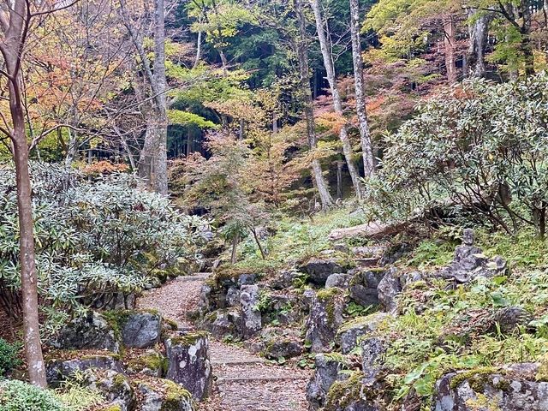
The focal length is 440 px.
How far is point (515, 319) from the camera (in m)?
3.23
